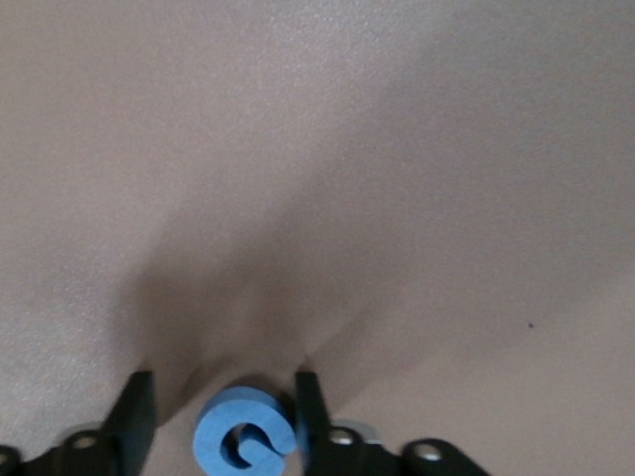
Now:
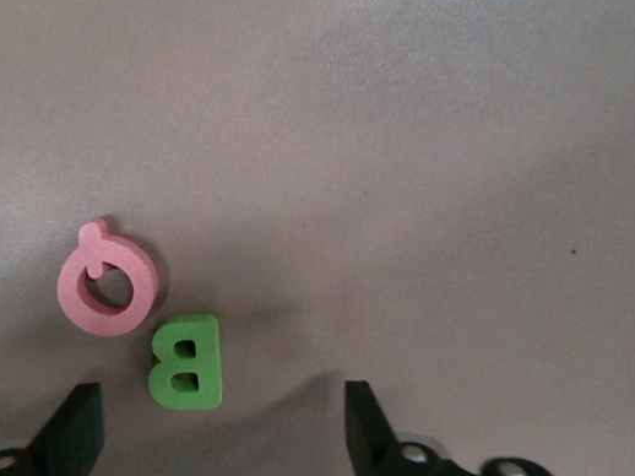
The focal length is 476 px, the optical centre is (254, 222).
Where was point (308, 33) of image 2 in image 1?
[187, 240]
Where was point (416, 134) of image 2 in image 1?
[330, 286]
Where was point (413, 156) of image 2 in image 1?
[337, 307]
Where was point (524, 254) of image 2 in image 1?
[486, 350]
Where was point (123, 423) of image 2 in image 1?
out of view
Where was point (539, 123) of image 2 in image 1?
[444, 226]
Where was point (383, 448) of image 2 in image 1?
on the gripper
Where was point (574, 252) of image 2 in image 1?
[534, 328]
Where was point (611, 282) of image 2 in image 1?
[584, 341]
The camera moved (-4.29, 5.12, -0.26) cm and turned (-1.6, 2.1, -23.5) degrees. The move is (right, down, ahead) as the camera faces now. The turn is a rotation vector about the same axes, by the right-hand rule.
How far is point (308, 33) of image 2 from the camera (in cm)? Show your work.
Match in image 1: (187, 240)
Lens distortion: small
Corrected for the turn = (187, 240) rotated by (1.6, -2.1, 23.5) degrees = (171, 195)
Disparity in y = 195 - 33 = 162 px
Pixels from centre = 195 - 222 = -27 px
Depth = (focal length * move down - pixels from centre * move ahead) / disparity = (476 * 5.12 - (-27) * (-0.26)) / 162 = (2437.12 - 7.02) / 162 = 2430.1 / 162 = 15.0 cm
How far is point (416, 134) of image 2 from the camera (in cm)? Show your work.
Match in image 1: (330, 286)
Lens distortion: small
Corrected for the turn = (330, 286) rotated by (1.6, -2.1, 23.5) degrees = (284, 294)
Disparity in y = 294 - 134 = 160 px
Pixels from centre = 294 - 222 = 72 px
Depth = (focal length * move down - pixels from centre * move ahead) / disparity = (476 * 5.12 - 72 * (-0.26)) / 160 = (2437.12 - (-18.72)) / 160 = 2455.84 / 160 = 15.3 cm
